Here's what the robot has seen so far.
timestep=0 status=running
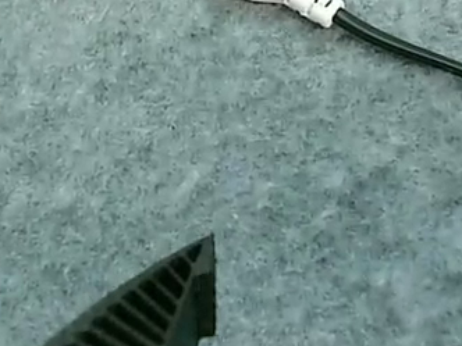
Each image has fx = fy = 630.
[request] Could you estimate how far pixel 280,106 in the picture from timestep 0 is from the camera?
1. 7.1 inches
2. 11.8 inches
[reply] 1. 7.1 inches
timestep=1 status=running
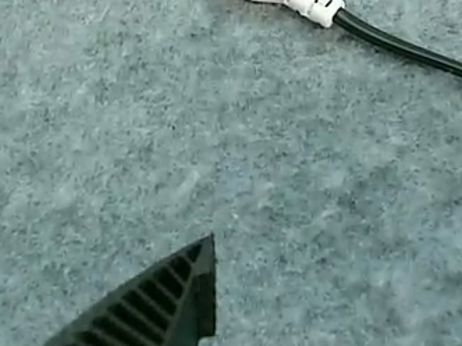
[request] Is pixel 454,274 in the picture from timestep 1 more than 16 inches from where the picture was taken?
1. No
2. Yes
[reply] 1. No
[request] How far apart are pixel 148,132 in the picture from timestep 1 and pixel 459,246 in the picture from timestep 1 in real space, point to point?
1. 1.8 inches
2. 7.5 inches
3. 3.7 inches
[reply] 3. 3.7 inches
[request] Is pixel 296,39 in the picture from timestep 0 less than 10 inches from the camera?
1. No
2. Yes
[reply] 2. Yes
